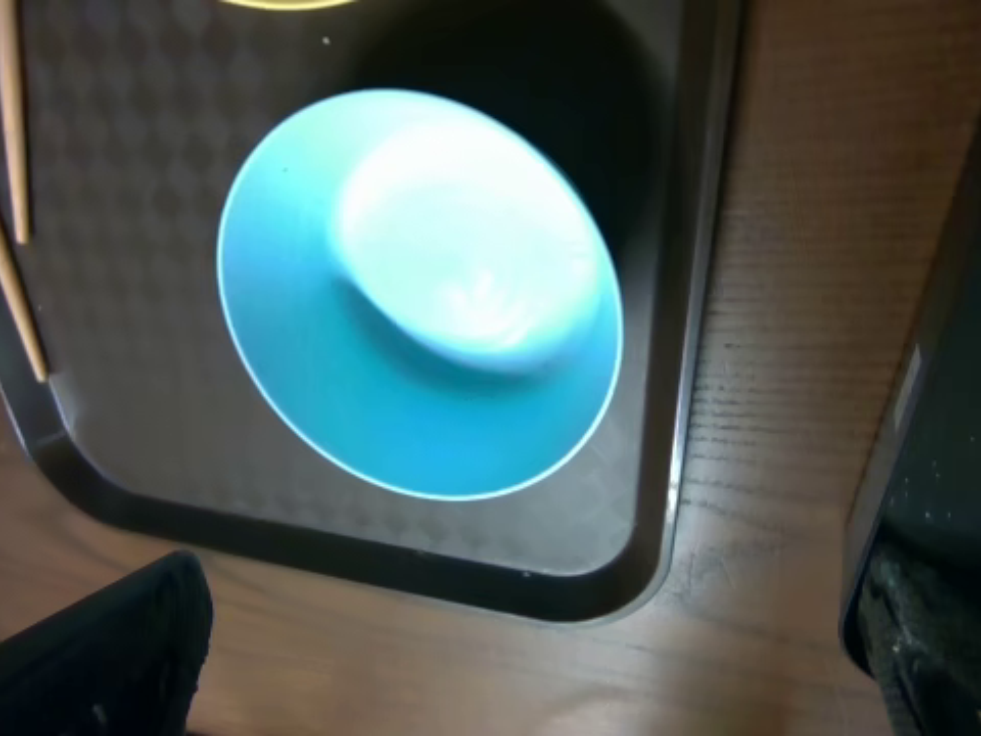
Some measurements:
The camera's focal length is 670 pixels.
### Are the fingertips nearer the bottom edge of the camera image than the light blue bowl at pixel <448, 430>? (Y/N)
Y

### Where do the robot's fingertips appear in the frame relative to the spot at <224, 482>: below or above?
below

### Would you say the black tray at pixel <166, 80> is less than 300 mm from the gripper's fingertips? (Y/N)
Y

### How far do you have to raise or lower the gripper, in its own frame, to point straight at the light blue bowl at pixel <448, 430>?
43 mm down

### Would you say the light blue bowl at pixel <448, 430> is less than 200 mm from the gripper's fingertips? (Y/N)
Y

